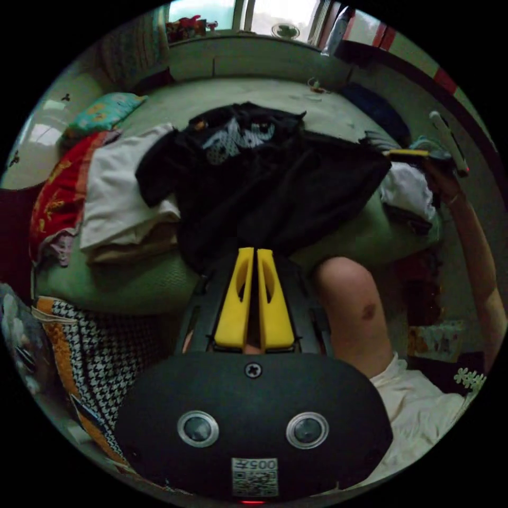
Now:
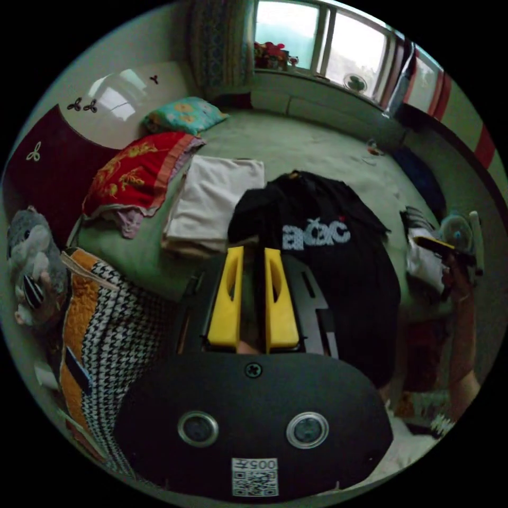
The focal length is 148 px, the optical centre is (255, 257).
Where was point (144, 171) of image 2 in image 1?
[62, 190]
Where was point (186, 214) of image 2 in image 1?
[92, 216]
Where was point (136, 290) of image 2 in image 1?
[93, 315]
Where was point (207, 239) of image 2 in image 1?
[116, 235]
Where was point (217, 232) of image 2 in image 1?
[123, 221]
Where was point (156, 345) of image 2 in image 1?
[140, 361]
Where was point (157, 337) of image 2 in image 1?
[137, 352]
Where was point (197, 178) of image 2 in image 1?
[98, 172]
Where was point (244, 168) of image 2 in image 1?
[148, 138]
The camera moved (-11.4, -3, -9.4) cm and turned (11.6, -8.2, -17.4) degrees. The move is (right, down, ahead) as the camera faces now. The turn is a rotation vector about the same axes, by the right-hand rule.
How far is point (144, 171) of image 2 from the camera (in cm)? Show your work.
Same point in image 1: (62, 190)
Lens distortion: too large to triangulate
Estimated depth ≈ 45.1 cm
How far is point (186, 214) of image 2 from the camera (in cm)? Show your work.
Same point in image 1: (92, 216)
Lens distortion: too large to triangulate
Estimated depth ≈ 37.3 cm
